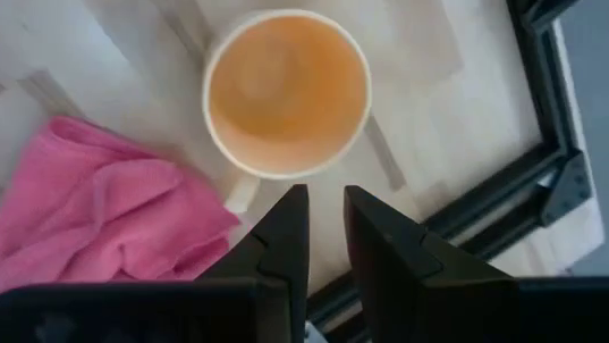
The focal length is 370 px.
What does the mug measure across in cm? Roughly is fine. The real-world width of the mug is close to 9cm.
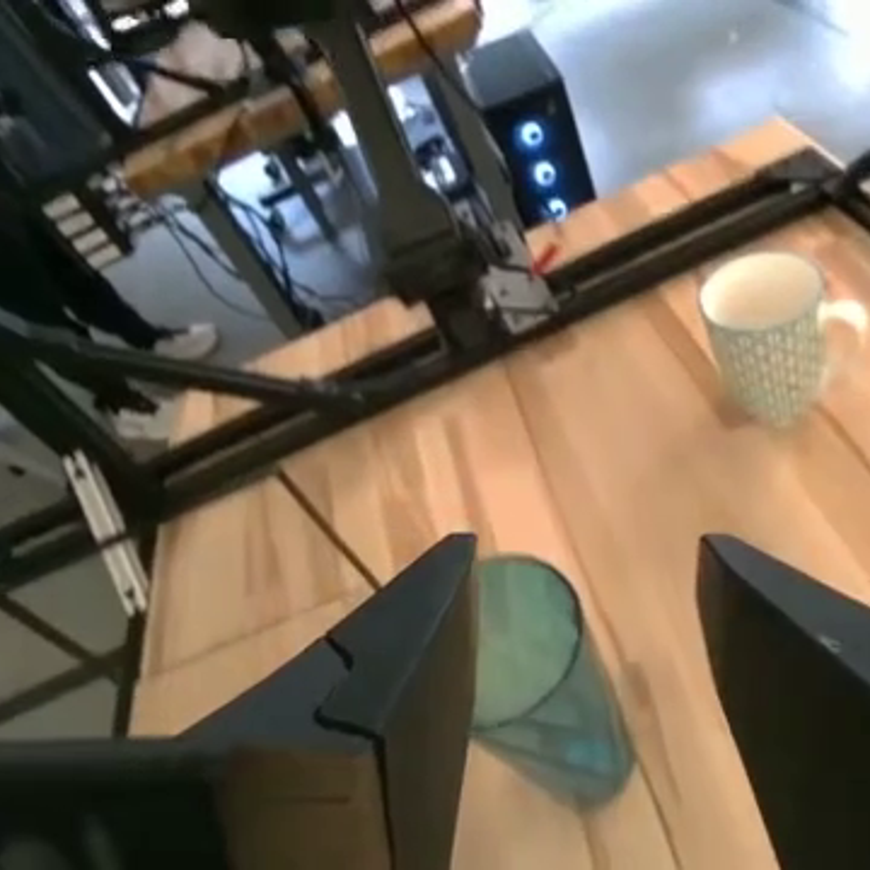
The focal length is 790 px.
What does the white patterned mug measure across in cm? Roughly is fine. The real-world width of the white patterned mug is close to 12cm.
